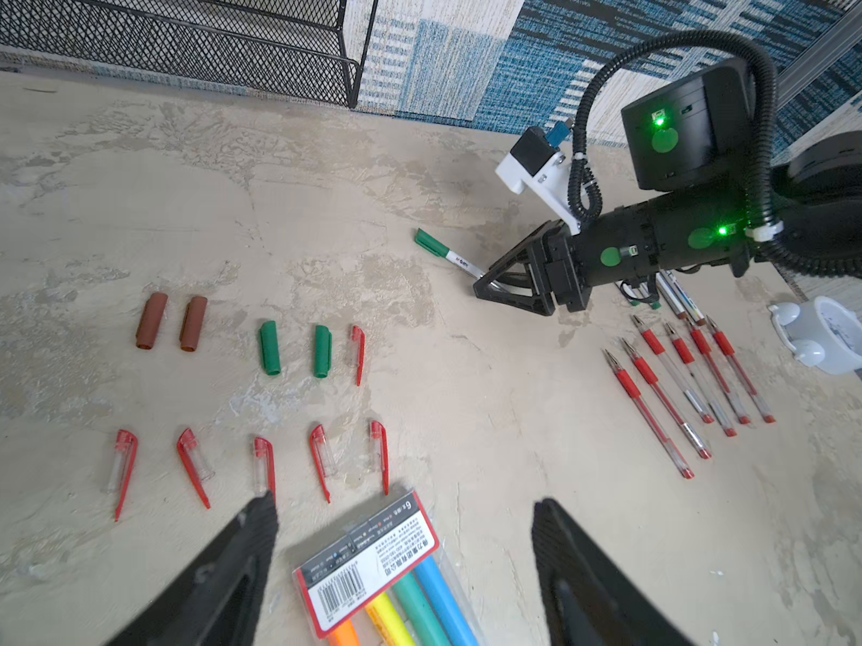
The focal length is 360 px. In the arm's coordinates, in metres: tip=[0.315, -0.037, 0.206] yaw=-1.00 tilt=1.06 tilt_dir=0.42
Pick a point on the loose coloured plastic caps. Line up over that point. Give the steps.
Loose coloured plastic caps: pixel (268, 347)
Going straight down, the gripper lands at: (327, 547)
Error right in the image ≈ -0.061 m
Error up in the image ≈ 0.131 m
Image right, in the arm's axes = (cos(yaw), sin(yaw)) = (cos(-1.00), sin(-1.00)) = (0.540, -0.841)
Image up, in the arm's axes = (-sin(yaw), cos(yaw)) = (0.841, 0.540)
Move = error right × image right + error up × image up = -0.061 × (0.540, -0.841) + 0.131 × (0.841, 0.540) = (0.077, 0.122) m
New position = tip + move = (0.315, -0.037) + (0.077, 0.122) = (0.392, 0.085) m
Distance to move = √(0.077² + 0.122²) = 0.144 m
Lined up before the move (within 0.02 m)? 0.144 ≥ 0.02, so no
